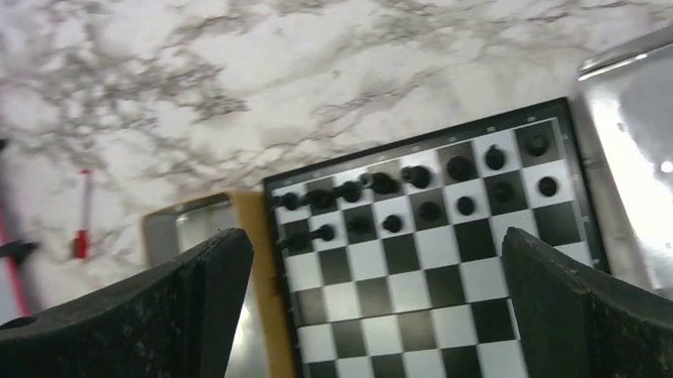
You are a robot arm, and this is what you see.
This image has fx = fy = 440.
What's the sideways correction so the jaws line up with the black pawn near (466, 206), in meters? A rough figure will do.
0.07 meters to the right
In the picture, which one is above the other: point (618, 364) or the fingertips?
the fingertips
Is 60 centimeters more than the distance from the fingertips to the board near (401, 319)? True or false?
true
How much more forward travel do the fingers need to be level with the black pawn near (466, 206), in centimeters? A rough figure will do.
about 13 centimeters
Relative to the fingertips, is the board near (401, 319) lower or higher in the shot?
lower
